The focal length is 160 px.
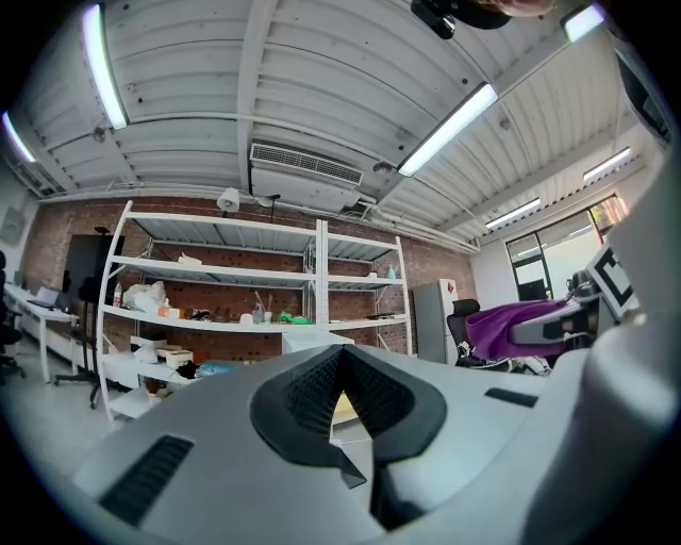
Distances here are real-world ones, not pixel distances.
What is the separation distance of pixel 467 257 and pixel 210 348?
629.3 cm

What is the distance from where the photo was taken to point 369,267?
2476 mm

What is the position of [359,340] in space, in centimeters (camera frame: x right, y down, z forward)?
(24.9, 98.8, 208.6)

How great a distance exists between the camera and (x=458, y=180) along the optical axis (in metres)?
2.025

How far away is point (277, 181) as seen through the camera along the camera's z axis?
1.660m

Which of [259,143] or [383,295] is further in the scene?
[383,295]

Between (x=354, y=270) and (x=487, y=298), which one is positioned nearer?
(x=354, y=270)

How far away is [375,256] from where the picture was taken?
2.210 m

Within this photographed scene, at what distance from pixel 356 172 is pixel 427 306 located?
219.2cm

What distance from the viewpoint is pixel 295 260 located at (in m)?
2.005

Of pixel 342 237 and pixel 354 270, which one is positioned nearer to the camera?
pixel 342 237

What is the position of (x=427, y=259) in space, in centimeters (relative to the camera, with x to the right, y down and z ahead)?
(186.1, -19.7, 321.9)

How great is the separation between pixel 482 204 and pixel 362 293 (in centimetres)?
301.9

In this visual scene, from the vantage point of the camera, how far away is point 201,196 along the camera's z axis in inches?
65.20

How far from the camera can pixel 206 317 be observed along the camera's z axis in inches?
38.89

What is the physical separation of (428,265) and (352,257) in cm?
194.0

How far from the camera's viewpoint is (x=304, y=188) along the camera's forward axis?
1829 millimetres
